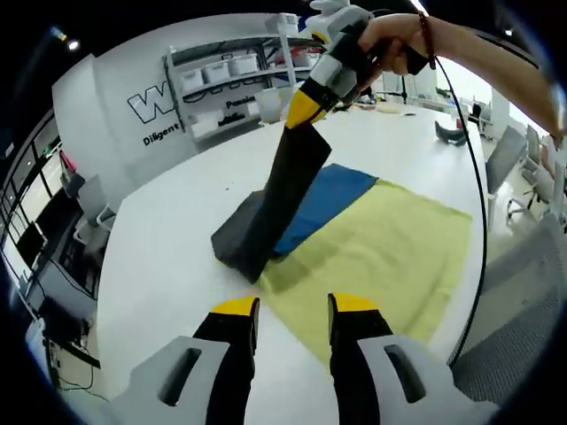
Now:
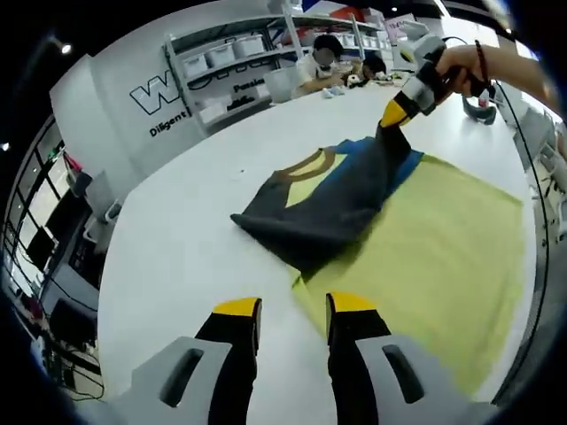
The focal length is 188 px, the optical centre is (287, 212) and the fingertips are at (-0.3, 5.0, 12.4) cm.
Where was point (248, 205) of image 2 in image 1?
[230, 218]
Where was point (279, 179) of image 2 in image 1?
[255, 198]
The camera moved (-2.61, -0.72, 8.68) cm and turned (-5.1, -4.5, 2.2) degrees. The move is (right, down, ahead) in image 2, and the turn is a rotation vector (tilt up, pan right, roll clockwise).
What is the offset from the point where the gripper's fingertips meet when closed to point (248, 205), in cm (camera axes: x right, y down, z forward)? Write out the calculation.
Same point in image 1: (230, 218)
Lens distortion: small
With the camera's turn undone = (230, 218) rotated by (5.1, 4.5, -2.2) degrees = (246, 203)
Parallax in x = 246 - 248 = -2 px, too small to triangulate
Depth ≈ 31.0 cm
Right of the camera ≈ -6.6 cm
Down from the camera ≈ -1.1 cm
From the fingertips = (right, down, depth) - fingertips = (-6.6, -1.1, 31.0) - (-0.3, 5.0, 12.4) = (-6.3, -6.1, 18.6) cm
Is that point where the fingertips would close? no
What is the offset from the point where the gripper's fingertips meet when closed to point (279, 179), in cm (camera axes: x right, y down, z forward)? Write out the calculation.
Same point in image 1: (255, 198)
Lens distortion: small
With the camera's turn undone = (255, 198) rotated by (5.1, 4.5, -2.2) degrees = (269, 182)
Parallax in x = 269 - 279 = -10 px
Pixels from centre = 269 - 287 = -18 px
Depth = (focal length · move right - pixels from centre · move ahead) / parallax = (188 · (-2.61) - (-18) · 8.68) / (-10) = (-490.68 - (-156.24)) / (-10) = -334.44 / (-10) = 33.4 cm
Right of the camera = (x - centre x) · depth / focal length = (279 - 287) · 33.4 / 188 = -1.4 cm
Down from the camera = (y - centre y) · depth / focal length = (179 - 212) · 33.4 / 188 = -5.9 cm
From the fingertips = (right, down, depth) - fingertips = (-1.4, -5.9, 33.4) - (-0.3, 5.0, 12.4) = (-1.1, -10.9, 21.0) cm
Is that point where the fingertips would close? no
